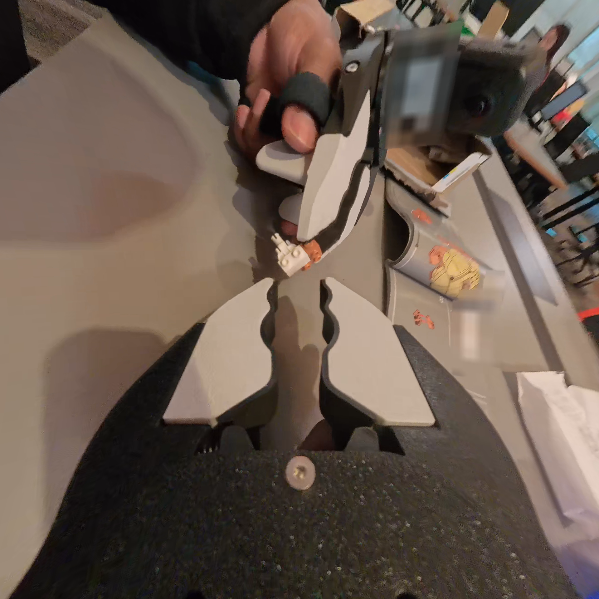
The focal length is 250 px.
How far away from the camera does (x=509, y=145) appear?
1.881 meters

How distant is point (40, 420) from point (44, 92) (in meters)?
0.203

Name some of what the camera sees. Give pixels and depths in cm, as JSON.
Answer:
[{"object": "open booklet", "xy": [447, 272], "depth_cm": 24.0}]

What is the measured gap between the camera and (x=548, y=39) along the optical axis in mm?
3730

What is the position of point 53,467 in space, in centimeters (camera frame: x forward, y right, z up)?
(10.0, -9.8, -6.7)

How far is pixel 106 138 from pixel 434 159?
0.458 metres

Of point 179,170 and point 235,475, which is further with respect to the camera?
point 179,170

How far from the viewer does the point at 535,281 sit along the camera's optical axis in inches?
16.84

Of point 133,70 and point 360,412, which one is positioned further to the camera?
point 133,70

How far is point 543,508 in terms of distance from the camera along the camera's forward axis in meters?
0.216

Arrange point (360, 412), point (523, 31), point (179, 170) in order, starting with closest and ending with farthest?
1. point (360, 412)
2. point (179, 170)
3. point (523, 31)

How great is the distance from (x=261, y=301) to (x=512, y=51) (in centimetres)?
19.8

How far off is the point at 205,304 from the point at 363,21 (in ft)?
1.282

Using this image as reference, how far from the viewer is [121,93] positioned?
19.2cm

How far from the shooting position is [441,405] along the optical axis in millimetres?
67

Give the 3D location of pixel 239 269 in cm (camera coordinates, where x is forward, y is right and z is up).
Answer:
(17.6, -4.2, 2.1)

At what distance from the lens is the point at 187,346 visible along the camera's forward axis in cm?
8.3

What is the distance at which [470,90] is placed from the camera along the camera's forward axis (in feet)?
0.517
